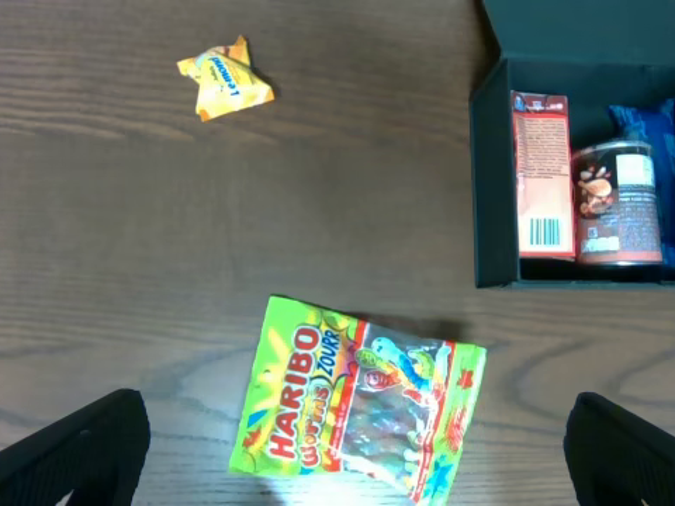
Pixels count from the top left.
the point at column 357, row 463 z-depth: 14 inches
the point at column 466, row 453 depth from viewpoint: 15 inches
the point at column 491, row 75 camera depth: 15 inches
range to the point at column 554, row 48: 14 inches
